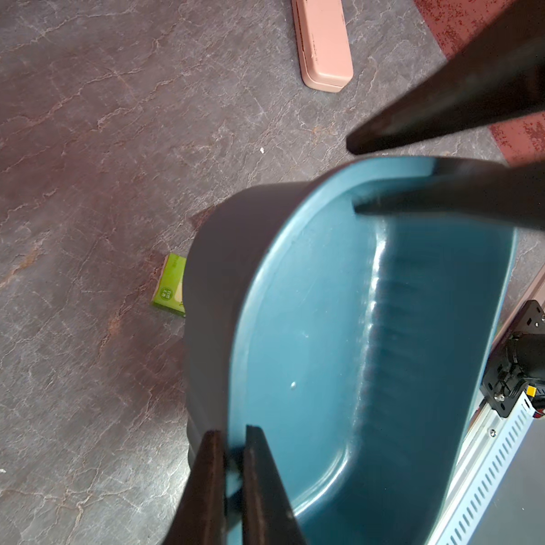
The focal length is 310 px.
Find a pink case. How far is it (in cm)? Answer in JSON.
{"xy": [313, 23], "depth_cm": 42.9}
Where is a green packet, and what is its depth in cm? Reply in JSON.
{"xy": [168, 294], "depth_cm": 30.7}
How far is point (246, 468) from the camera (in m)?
0.077
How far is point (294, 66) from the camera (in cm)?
44.4
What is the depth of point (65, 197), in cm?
31.5
